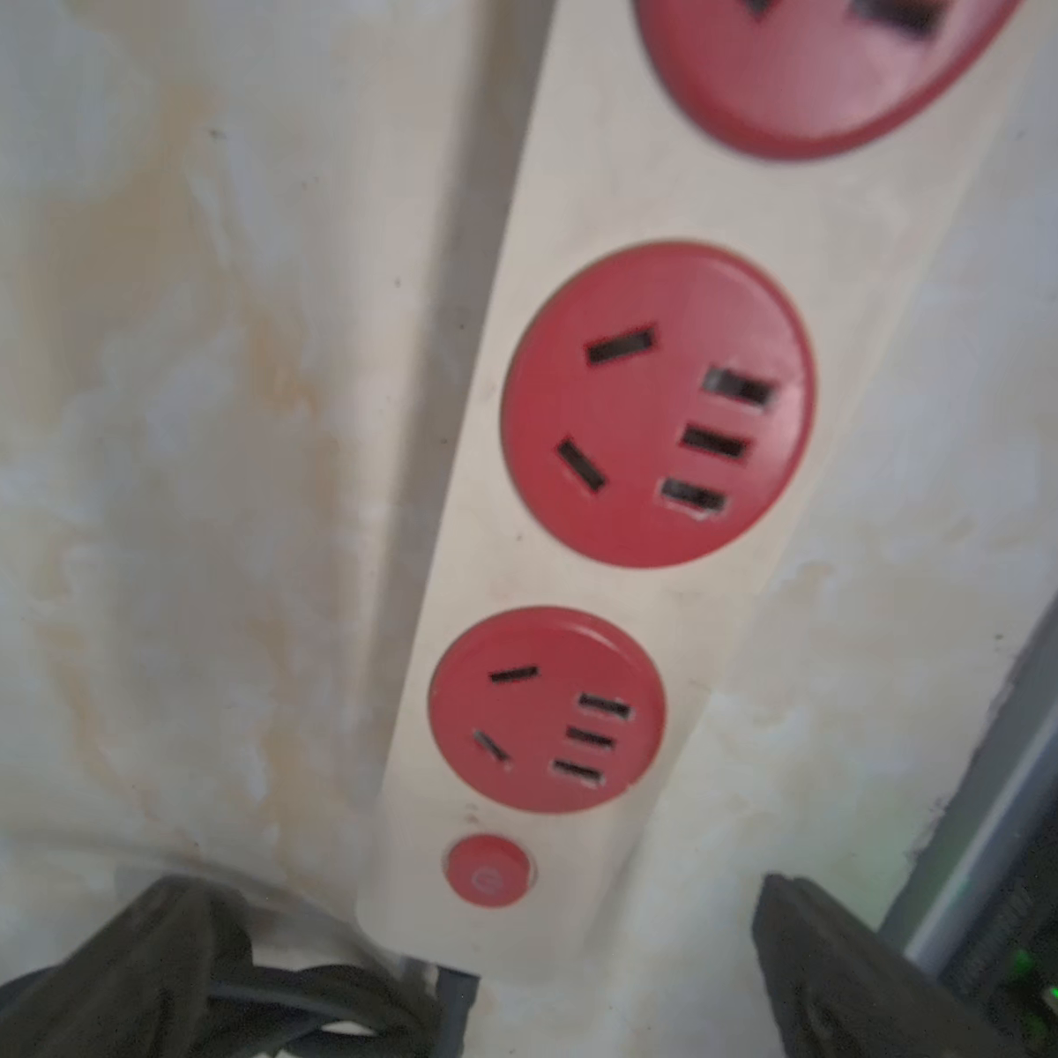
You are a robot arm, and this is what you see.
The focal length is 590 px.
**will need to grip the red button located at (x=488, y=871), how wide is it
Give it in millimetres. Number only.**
16

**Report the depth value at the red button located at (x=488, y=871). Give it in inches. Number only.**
4.2

